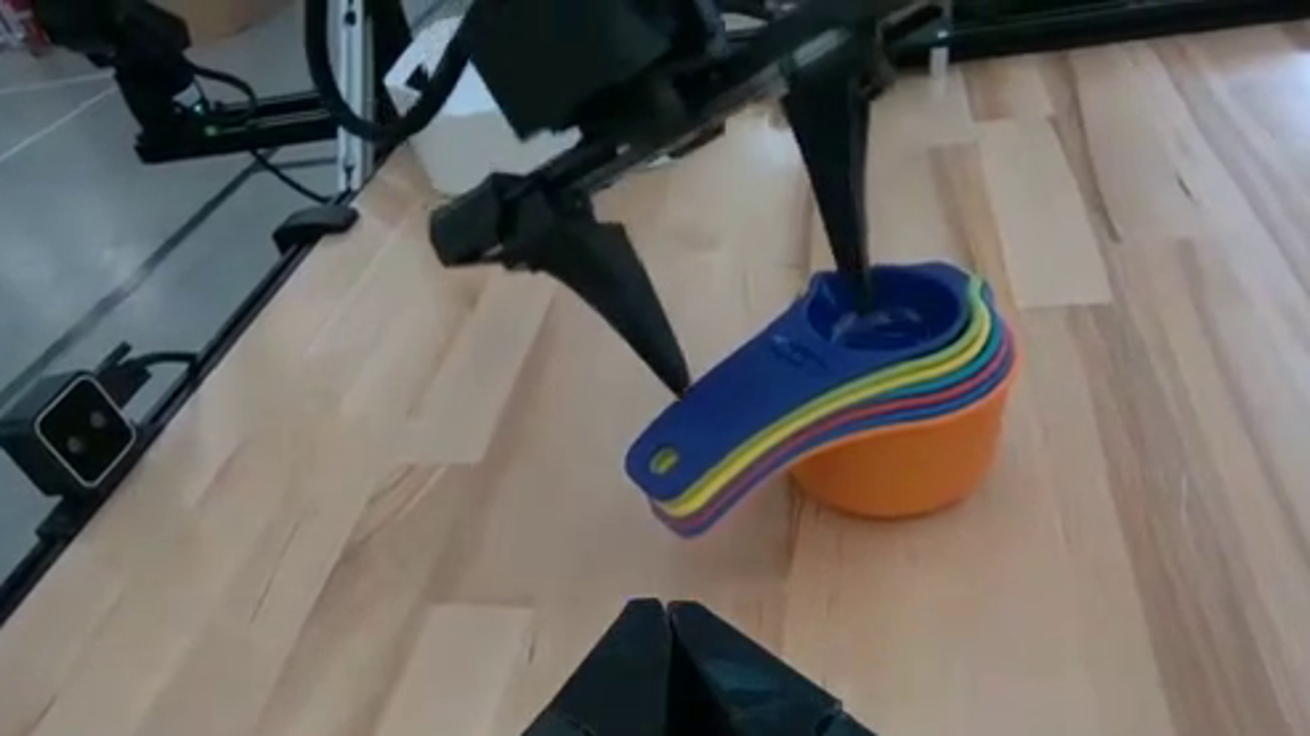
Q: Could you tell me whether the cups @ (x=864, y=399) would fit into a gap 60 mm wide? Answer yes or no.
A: no
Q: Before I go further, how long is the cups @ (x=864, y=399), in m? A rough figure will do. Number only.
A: 0.11
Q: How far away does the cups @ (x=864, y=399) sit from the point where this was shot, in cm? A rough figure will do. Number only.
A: 27
